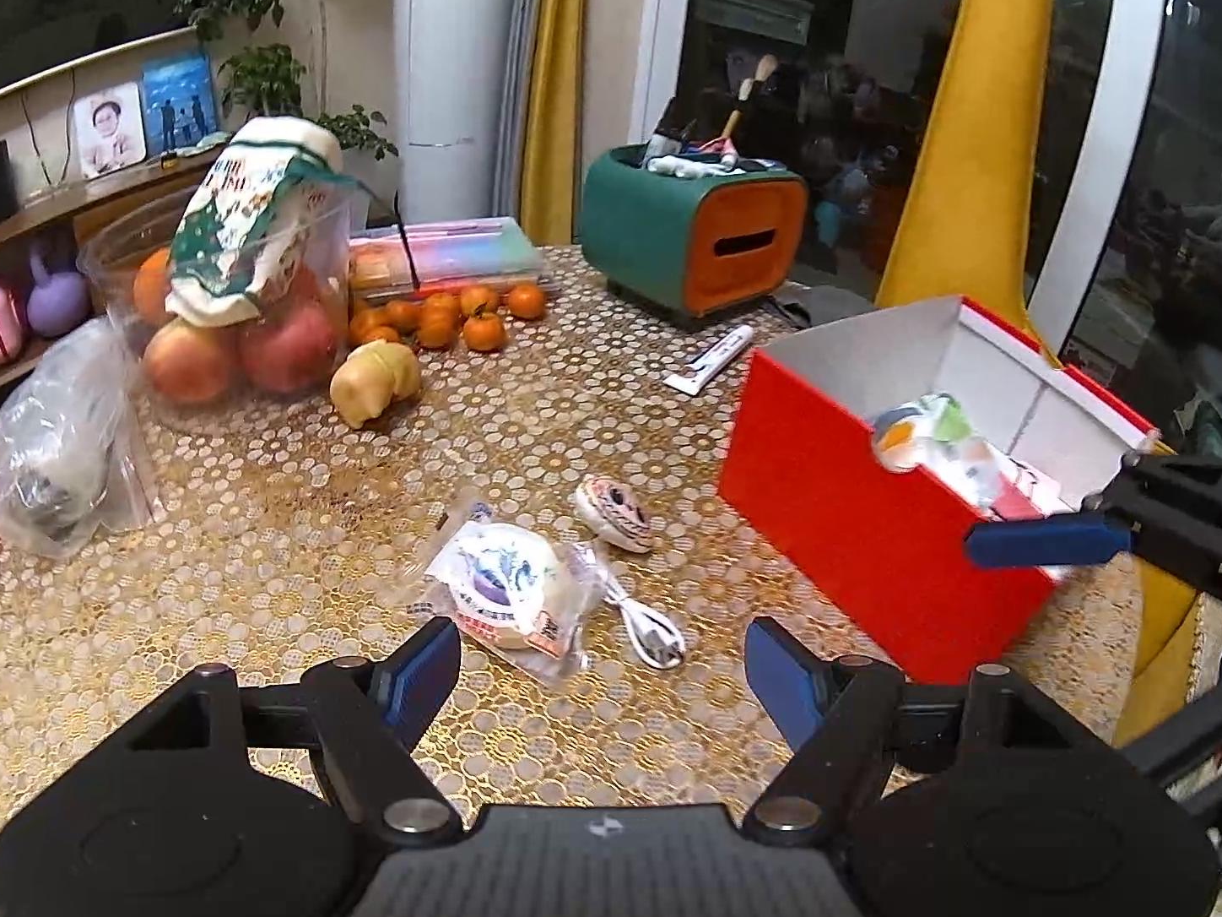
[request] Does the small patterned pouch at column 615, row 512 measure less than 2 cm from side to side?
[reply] no
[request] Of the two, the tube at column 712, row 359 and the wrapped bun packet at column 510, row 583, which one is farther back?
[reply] My answer is the tube.
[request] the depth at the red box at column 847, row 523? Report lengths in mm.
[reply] It's 322 mm away.
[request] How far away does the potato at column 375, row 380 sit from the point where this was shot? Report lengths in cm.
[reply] Estimated at 40.9 cm.
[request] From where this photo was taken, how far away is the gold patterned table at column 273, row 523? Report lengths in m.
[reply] Roughly 0.354 m from the viewpoint.
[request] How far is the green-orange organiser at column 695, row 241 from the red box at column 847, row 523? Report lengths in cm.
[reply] approx 29.2 cm
